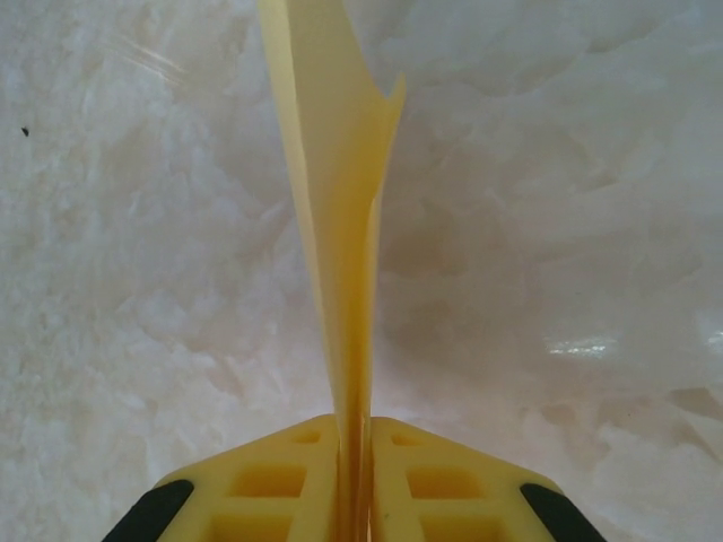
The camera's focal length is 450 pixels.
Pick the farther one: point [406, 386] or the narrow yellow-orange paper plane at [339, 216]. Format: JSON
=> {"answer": "point [406, 386]"}
